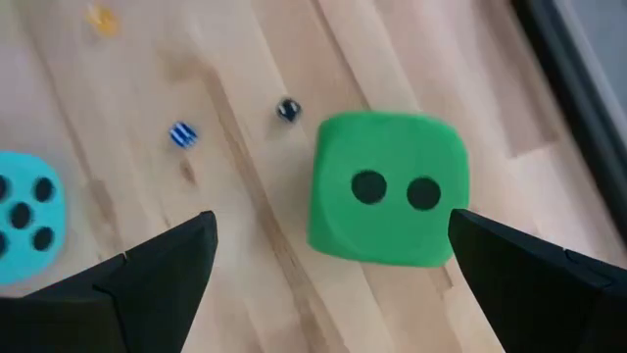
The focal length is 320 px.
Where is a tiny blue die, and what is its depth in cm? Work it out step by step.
Position in the image: (183, 134)
Endpoints: (172, 125), (192, 144)
Size in the image = √((192 − 172)² + (144 − 125)²) = 28 px
Actual size ≈ 1.9 cm
Depth = focal length × actual size ÷ size in the image = 320 × 1.9 ÷ 28 = 21.7 cm
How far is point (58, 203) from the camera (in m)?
0.225
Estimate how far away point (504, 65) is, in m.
0.240
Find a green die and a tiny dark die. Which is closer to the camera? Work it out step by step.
Green die: at (386, 189), depth ≈ 15.6 cm
Tiny dark die: at (287, 111), depth ≈ 22.6 cm
Compare the depths: 15.6 < 22.6
Closer to the camera: green die
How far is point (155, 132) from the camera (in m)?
0.239
